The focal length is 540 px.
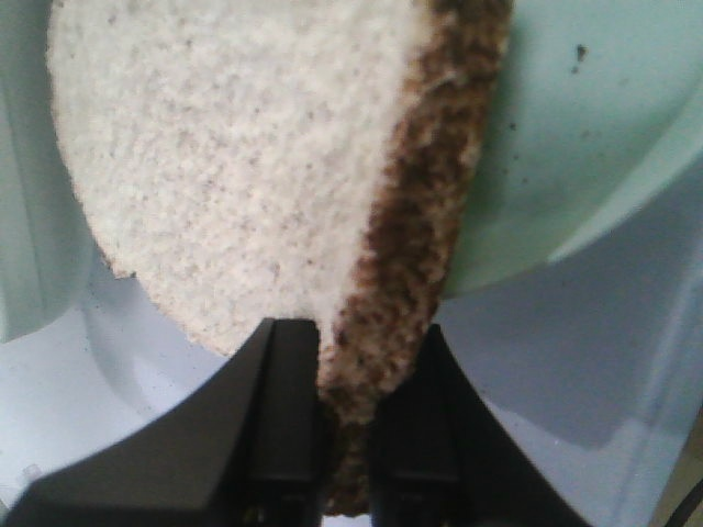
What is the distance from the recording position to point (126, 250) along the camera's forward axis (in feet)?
0.54

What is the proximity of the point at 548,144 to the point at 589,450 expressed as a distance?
73 millimetres

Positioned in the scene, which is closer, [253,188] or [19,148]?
[253,188]

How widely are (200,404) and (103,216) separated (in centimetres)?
10.6

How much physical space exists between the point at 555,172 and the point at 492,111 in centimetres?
1.8

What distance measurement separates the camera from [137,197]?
15.2 centimetres

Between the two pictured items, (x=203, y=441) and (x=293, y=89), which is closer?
(x=203, y=441)

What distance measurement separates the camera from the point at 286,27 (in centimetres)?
9.7

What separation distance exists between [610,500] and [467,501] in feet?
0.26

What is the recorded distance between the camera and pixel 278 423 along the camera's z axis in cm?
8.4

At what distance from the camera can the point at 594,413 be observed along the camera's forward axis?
0.401 feet

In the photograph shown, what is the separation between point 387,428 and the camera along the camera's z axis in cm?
8.1

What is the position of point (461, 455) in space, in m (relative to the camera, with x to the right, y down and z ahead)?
(0.015, 0.030, 0.076)

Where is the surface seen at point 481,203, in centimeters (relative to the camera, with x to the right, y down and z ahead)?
(2.7, -0.7, 11.3)

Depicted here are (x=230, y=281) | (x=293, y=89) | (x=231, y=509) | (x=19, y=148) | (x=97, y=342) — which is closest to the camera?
(x=231, y=509)

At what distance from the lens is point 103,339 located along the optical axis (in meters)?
0.29

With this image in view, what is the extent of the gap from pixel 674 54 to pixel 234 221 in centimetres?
9.1

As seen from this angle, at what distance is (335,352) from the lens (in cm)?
8.4

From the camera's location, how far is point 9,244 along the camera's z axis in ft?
0.61

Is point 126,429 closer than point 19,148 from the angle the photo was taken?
No

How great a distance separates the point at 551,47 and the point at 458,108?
0.04m

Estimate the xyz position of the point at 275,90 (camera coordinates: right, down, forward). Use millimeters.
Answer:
(-15, -29, 104)

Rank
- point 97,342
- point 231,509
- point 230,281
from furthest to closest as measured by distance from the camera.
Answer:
point 97,342
point 230,281
point 231,509
